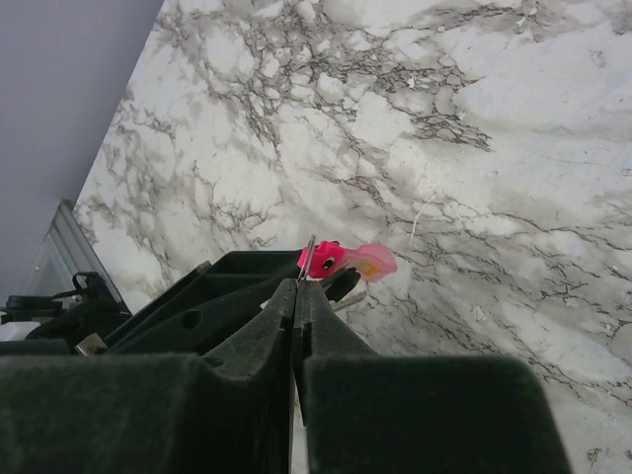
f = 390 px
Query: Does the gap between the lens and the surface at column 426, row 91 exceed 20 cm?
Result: Yes
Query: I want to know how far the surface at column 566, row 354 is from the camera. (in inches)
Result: It's 9.3 in away.
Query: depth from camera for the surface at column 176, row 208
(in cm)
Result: It's about 48.5 cm away.
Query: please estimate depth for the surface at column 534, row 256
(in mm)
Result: About 253 mm.
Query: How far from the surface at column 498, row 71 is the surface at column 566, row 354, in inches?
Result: It comes to 7.9 in.
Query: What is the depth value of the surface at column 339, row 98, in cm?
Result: That's 36.2 cm.
